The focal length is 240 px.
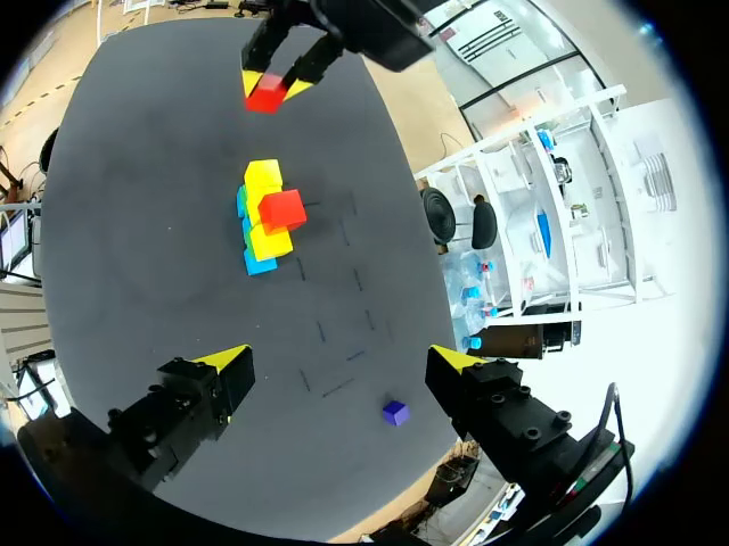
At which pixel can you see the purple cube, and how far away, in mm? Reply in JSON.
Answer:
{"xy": [394, 411], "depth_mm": 338}

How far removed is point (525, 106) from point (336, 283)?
3.42 meters

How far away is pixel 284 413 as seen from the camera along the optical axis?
10.58 inches

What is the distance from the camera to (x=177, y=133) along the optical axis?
23.3cm

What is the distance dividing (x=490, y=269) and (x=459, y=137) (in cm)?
190.4

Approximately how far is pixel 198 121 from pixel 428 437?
0.72m

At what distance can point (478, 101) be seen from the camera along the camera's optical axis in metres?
2.33

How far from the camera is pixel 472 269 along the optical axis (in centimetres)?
121.3

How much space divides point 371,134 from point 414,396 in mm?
514

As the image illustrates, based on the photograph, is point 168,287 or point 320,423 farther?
point 320,423

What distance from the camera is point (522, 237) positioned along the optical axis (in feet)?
3.63

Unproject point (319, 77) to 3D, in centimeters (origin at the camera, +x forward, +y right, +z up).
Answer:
(17.5, -2.8, 17.6)

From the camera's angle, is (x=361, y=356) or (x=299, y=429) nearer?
(x=299, y=429)

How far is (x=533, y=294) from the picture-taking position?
1.38m

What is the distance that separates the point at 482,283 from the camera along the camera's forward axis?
4.040 ft

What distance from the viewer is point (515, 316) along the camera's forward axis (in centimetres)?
121.1

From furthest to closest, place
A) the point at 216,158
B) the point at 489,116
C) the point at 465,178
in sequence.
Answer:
the point at 489,116, the point at 465,178, the point at 216,158

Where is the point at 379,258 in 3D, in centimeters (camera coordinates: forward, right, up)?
(39.0, 4.9, 1.0)
